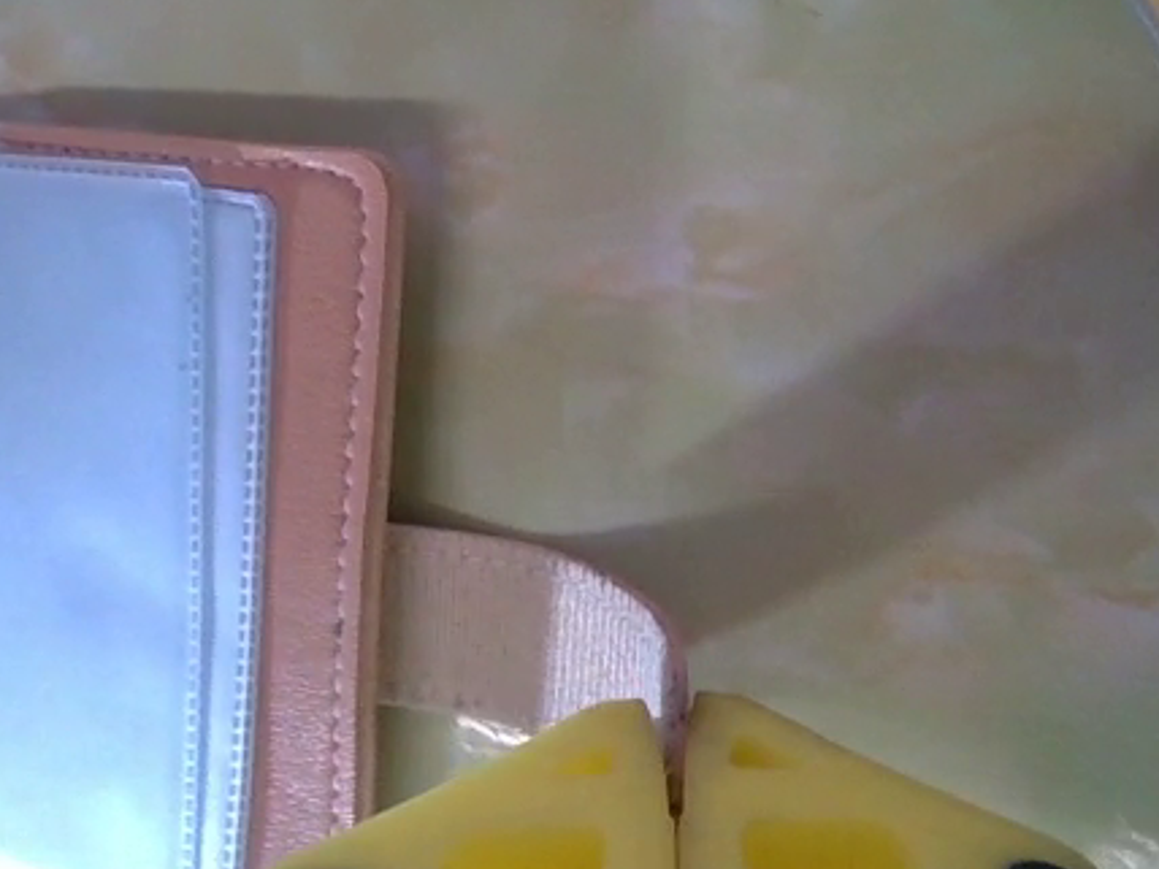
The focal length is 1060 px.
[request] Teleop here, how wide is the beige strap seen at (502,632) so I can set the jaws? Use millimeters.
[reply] 21 mm
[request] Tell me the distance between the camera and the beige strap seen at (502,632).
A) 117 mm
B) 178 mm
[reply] A
